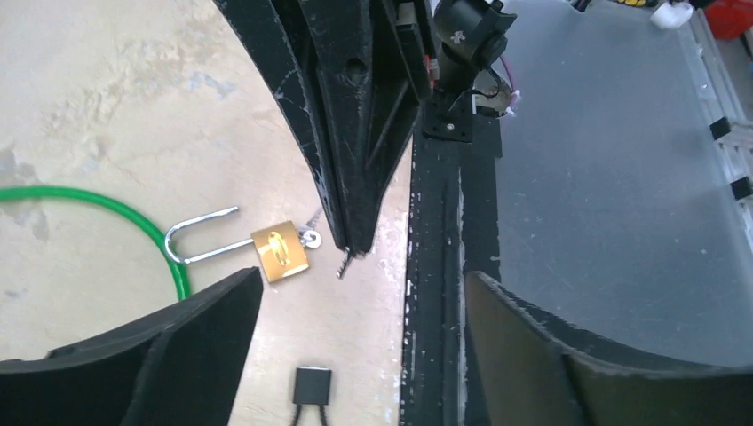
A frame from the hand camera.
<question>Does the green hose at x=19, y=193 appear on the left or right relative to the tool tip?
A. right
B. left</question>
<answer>B</answer>
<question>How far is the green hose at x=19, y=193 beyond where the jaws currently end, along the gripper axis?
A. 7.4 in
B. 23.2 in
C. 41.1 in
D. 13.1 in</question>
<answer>A</answer>
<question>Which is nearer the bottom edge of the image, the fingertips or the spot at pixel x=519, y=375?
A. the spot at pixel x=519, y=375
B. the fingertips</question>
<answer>A</answer>
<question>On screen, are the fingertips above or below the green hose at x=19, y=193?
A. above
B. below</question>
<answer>B</answer>
